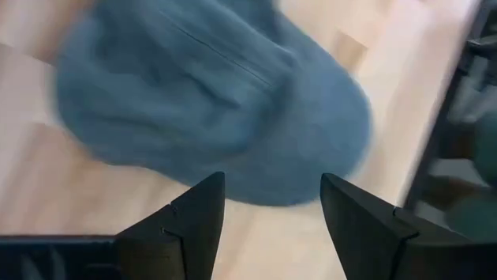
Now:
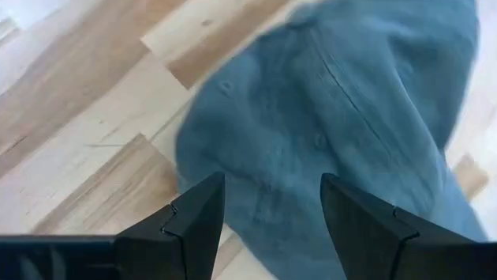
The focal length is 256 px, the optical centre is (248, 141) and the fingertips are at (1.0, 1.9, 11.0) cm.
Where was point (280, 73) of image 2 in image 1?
[122, 20]
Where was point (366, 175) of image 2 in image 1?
[222, 86]
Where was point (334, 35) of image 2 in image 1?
out of view
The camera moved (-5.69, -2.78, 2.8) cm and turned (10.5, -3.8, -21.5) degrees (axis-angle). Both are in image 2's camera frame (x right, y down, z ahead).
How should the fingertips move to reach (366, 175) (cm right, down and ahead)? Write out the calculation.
In image 1: (222, 86)
Lens distortion: small
Without the rotation = (222, 86) rotated by (-10.5, 3.8, 21.5) degrees = (252, 130)
Parallax in x = 252 - 366 = -114 px
Pixels from centre = 252 - 248 = 4 px
Depth = (focal length · move right - pixels from centre · move ahead) / parallax = (256 · (-5.69) - 4 · 2.8) / (-114) = (-1456.64 - 11.2) / (-114) = -1467.84 / (-114) = 12.9 cm
Right of the camera = (x - centre x) · depth / focal length = (366 - 248) · 12.9 / 256 = 5.9 cm
Down from the camera = (y - centre y) · depth / focal length = (175 - 141) · 12.9 / 256 = 1.7 cm
From the fingertips = (right, down, depth) - fingertips = (5.9, 1.7, 12.9) - (1.0, 1.9, 11.0) = (4.9, -0.2, 1.9) cm
Between the fingers? no
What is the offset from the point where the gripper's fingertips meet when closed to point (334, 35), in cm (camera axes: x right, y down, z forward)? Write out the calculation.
In image 1: out of view, so can't triangulate
Depth by eye ≈ 12.2 cm
Right of the camera = (x - centre x) · depth / focal length = (334 - 248) · 12.2 / 256 = 4.1 cm
Down from the camera = (y - centre y) · depth / focal length = (35 - 141) · 12.2 / 256 = -5.1 cm
From the fingertips = (right, down, depth) - fingertips = (4.1, -5.1, 12.2) - (1.0, 1.9, 11.0) = (3.1, -7.0, 1.2) cm
Between the fingers? no
